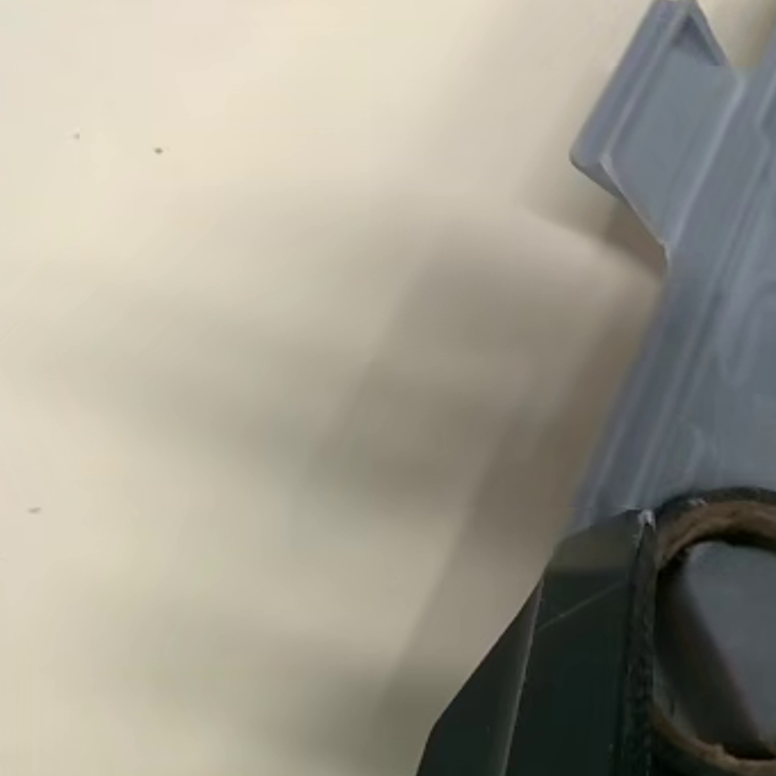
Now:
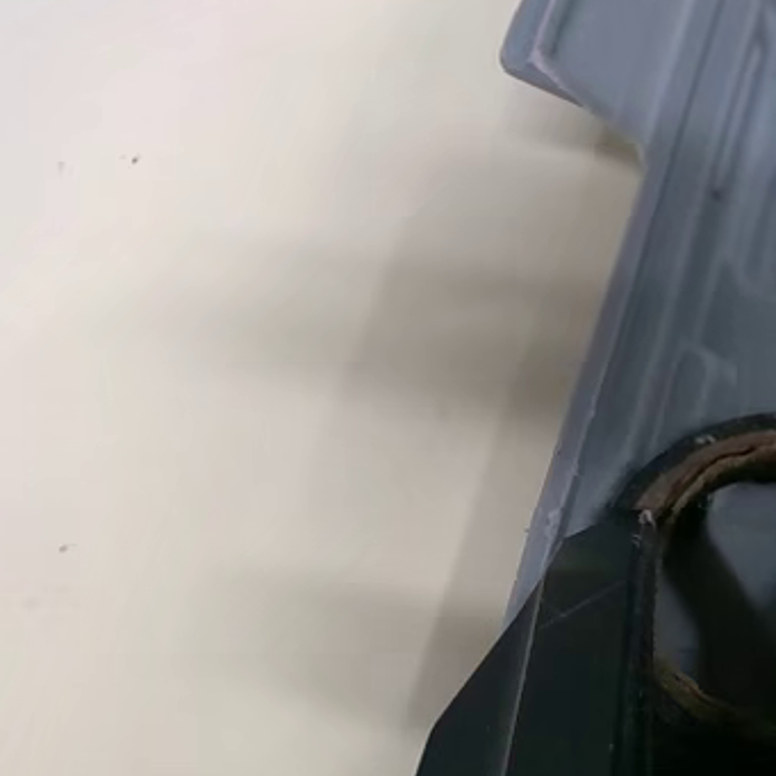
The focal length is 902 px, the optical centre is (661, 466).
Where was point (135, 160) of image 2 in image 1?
[152, 146]
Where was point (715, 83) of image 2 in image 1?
[730, 207]
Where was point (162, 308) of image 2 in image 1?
[167, 293]
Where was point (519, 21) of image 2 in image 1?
[592, 124]
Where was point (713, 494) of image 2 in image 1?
[692, 548]
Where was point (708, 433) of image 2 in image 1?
[700, 497]
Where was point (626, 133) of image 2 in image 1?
[659, 234]
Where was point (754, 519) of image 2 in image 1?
[725, 574]
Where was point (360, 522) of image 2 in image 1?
[352, 527]
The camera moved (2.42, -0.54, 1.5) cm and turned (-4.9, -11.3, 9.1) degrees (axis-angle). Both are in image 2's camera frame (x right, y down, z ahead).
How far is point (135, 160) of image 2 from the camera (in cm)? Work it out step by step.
In image 1: (152, 146)
Lens distortion: small
Without the rotation = (152, 146) rotated by (4.9, 11.3, -9.1) degrees = (308, 157)
Parallax in x = 308 - 135 = 173 px
Pixels from centre = 308 - 661 = -353 px
Depth = (focal length × move right - pixels from centre × move ahead) / parallax = (902 × 2.42 - (-353) × 1.5) / 173 = (2182.84 - (-529.5)) / 173 = 2712.34 / 173 = 15.7 cm
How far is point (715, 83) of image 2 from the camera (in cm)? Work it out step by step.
In image 1: (730, 207)
Lens distortion: small
Without the rotation = (730, 207) rotated by (4.9, 11.3, -9.1) degrees = (867, 89)
Parallax in x = 867 - 715 = 152 px
Pixels from centre = 867 - 661 = 206 px
Depth = (focal length × move right - pixels from centre × move ahead) / parallax = (902 × 2.42 - 206 × 1.5) / 152 = (2182.84 - 309) / 152 = 1873.84 / 152 = 12.3 cm
